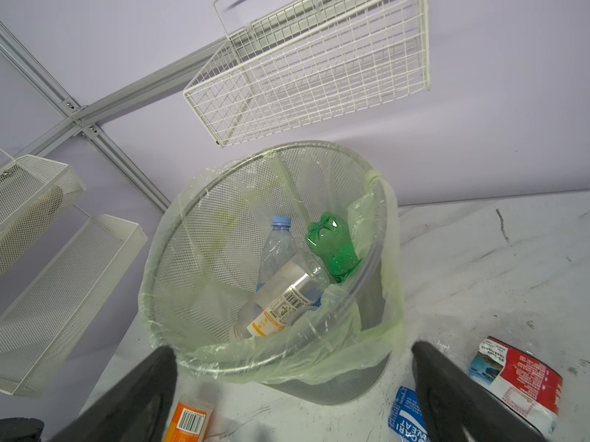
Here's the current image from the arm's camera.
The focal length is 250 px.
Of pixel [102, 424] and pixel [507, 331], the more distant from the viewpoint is pixel [507, 331].
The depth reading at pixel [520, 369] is 297 millimeters.
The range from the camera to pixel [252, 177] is 365 millimeters.
